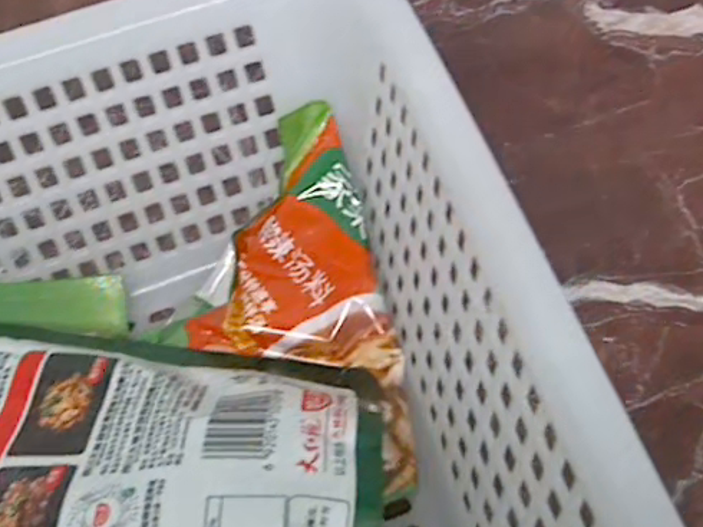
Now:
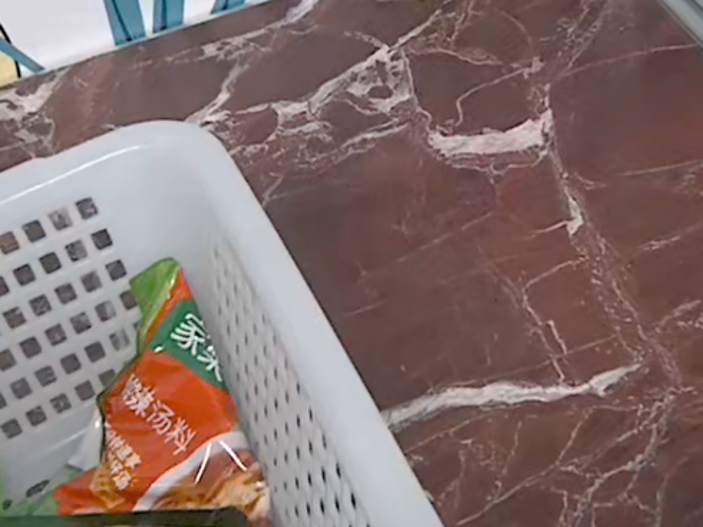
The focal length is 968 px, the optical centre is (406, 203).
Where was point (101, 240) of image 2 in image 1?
[253, 72]
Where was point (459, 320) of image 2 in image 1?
[607, 211]
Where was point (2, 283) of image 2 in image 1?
[149, 103]
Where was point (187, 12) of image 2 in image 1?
out of view
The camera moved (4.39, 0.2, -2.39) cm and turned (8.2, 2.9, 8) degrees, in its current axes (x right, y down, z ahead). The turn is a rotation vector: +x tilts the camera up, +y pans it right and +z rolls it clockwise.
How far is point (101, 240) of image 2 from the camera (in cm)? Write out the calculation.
Match in image 1: (253, 72)
Lens distortion: small, but non-square pixels can throw off triangulation
Depth ≈ 38.5 cm
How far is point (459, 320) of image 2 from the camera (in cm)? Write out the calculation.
Match in image 1: (607, 211)
Lens distortion: small, but non-square pixels can throw off triangulation
Depth ≈ 42.6 cm
